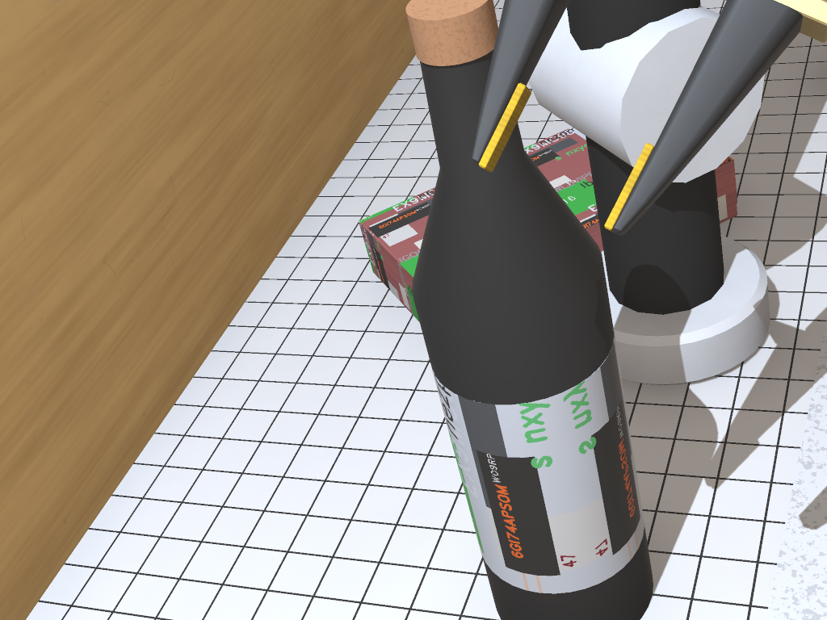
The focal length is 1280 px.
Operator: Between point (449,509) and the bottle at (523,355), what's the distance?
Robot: 21cm
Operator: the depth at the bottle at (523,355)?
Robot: 48cm
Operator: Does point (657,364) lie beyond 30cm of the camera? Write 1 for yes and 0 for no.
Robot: 1
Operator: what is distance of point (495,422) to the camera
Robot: 50cm
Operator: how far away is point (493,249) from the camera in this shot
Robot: 47cm
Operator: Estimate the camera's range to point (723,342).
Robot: 69cm
